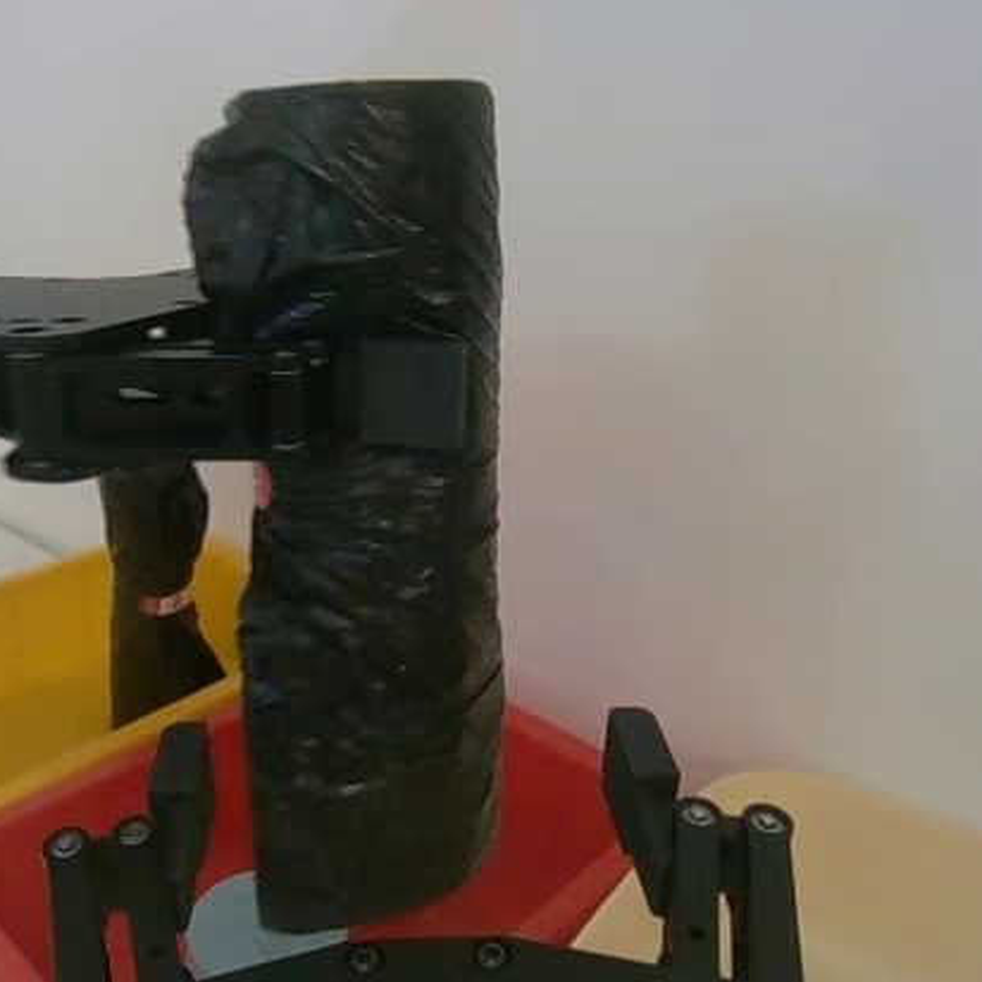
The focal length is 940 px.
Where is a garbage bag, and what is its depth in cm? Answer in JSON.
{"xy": [344, 199], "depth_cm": 14.7}
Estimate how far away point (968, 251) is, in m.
0.307
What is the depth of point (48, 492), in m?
0.712
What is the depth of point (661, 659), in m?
0.427
